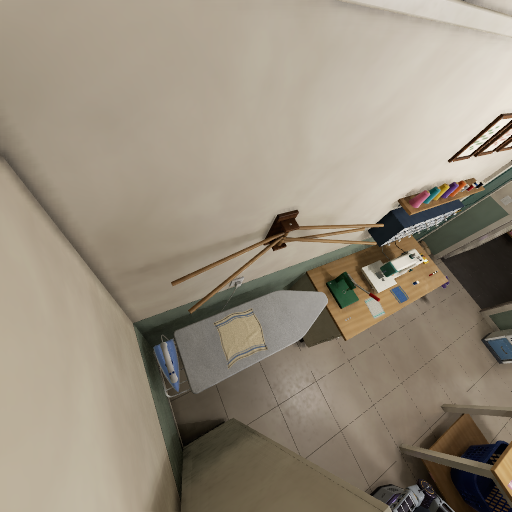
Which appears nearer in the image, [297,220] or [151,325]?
[297,220]

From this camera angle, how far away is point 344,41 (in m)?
0.458

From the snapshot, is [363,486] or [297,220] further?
[363,486]

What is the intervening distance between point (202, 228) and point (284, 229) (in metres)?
0.330

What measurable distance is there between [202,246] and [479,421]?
11.890 ft

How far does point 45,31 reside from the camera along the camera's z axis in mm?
286

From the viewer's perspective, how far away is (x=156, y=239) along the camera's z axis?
741mm

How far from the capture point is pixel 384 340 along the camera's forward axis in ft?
9.176

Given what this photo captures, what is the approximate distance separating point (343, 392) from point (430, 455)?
0.759 meters

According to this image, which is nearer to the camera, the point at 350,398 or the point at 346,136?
the point at 346,136

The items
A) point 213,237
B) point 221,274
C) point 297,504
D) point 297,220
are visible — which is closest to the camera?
point 297,504

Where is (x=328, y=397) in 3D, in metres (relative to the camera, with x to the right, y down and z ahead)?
(0.704, 1.375, 2.347)

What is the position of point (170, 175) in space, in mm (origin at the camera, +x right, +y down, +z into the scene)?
(-195, -184, 552)

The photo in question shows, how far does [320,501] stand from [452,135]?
136.9 centimetres

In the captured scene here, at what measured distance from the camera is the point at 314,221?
118.7 cm

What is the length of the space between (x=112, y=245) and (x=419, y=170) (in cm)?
139.6

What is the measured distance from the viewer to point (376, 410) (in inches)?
94.54

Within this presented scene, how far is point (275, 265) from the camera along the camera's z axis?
154.9 cm

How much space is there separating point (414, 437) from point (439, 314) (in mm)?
1559

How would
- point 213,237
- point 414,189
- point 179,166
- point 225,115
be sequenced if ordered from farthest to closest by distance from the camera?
point 414,189
point 213,237
point 179,166
point 225,115

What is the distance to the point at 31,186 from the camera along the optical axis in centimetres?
43.5

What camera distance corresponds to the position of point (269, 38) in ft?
1.304

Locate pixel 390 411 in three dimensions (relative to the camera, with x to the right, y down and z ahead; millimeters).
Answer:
(1354, 1565, 2431)
